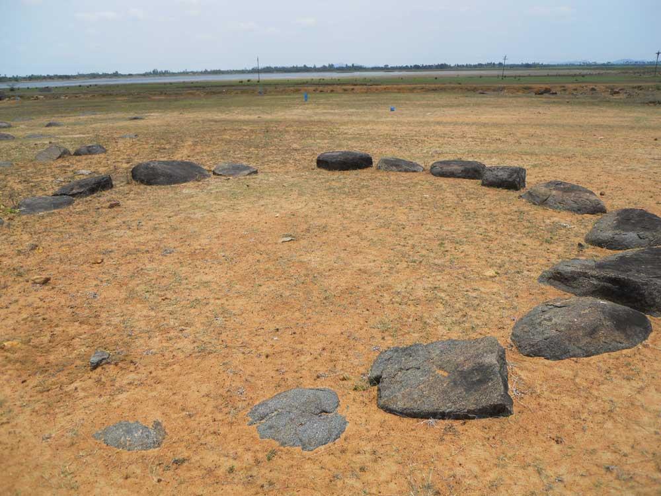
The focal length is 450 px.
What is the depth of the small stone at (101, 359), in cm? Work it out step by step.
Endpoints: (89, 365), (110, 353)
True size: about 28.4 cm
Apparent size = sqrt((110 - 89)^2 + (365 - 353)^2) = 24 px
Depth = focal length * true size / apparent size = 450 * 28.4 / 24 = 532.5 cm
